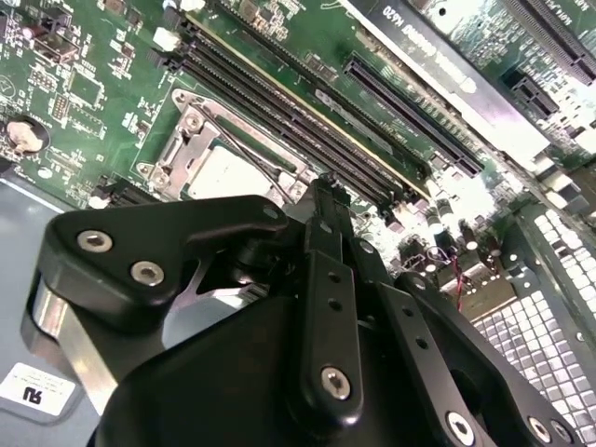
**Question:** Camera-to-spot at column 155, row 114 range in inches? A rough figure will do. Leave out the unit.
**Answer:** 8

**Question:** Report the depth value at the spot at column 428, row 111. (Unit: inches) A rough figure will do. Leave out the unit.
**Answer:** 7

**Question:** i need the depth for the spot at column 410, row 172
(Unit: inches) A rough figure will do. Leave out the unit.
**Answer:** 7

